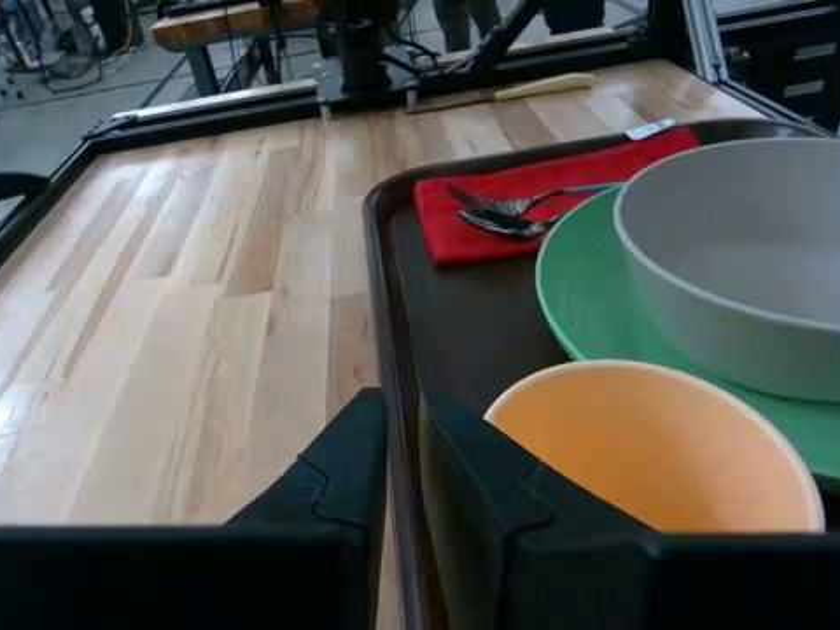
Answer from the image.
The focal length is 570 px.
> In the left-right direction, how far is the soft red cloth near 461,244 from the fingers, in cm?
Approximately 6.5 cm to the right.
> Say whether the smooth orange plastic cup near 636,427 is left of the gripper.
No.
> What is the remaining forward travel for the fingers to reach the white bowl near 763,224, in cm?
23.1 cm in the pointing direction.
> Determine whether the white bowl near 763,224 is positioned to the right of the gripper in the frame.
Yes.
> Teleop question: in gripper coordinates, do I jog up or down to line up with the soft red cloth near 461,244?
For pointing at the soft red cloth near 461,244, the required vertical shift in the gripper frame is down.
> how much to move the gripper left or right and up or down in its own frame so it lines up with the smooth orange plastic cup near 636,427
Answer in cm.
The gripper should go 8.3 cm to the right and 4.3 cm down.
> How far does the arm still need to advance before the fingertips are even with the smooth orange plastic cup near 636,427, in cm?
6.9 cm in the pointing direction.
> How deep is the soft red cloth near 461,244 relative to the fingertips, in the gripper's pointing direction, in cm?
31.3 cm in the pointing direction.
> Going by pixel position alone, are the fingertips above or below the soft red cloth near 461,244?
In the image, the fingertips are below the soft red cloth near 461,244.
